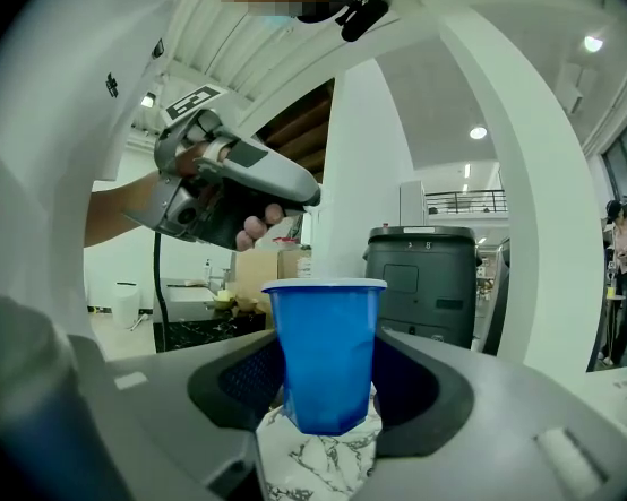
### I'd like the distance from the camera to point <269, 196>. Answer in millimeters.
It's roughly 156 millimeters from the lens.

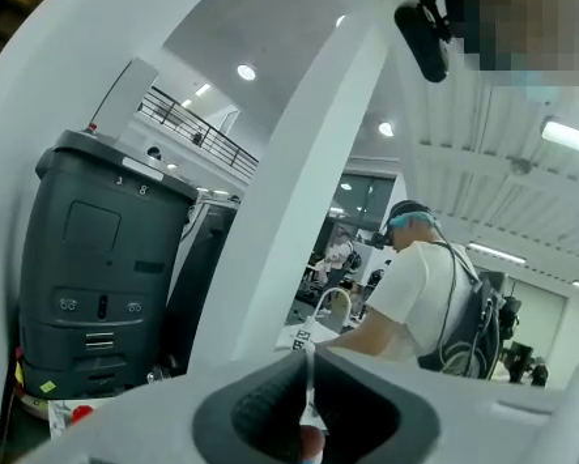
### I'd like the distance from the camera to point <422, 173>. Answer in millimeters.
It's roughly 2398 millimeters from the lens.

